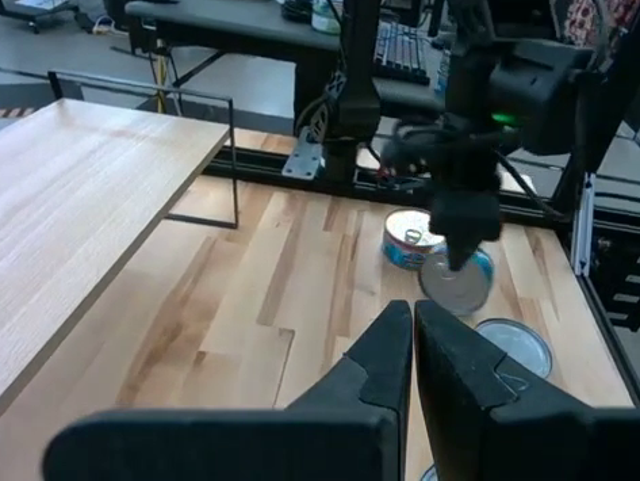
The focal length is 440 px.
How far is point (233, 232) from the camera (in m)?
0.59
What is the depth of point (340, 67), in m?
0.60
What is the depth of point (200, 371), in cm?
41.4
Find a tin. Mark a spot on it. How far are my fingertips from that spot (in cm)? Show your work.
Where the fingertips would meet: at (413, 318), depth ~ 11.0 cm
Tin: at (458, 290), depth ~ 51.5 cm
Ahead = object depth - fingertip depth = 51.5 - 11.0 = 40.5 cm
Right of the fingertips ~ 9.0 cm
Down from the fingertips ~ 3.8 cm
Distance = sqrt(ahead**2 + right**2 + down**2) = sqrt(40.5**2 + 9.0**2 + 3.8**2) = 41.7 cm
